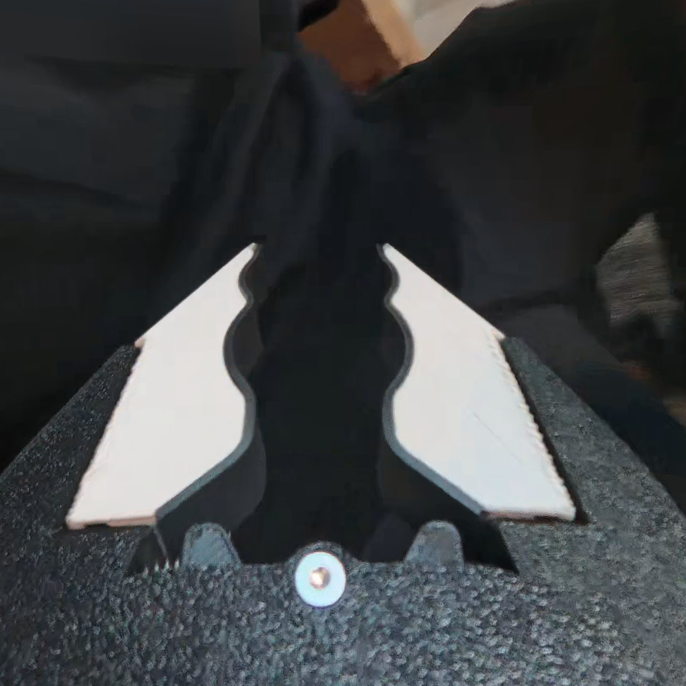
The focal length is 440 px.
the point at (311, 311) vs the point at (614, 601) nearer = the point at (614, 601)
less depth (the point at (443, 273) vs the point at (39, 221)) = the point at (39, 221)
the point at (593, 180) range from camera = 0.262 metres
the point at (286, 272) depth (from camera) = 0.182 metres
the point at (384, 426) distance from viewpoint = 0.079 metres
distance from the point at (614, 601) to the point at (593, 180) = 0.267 metres
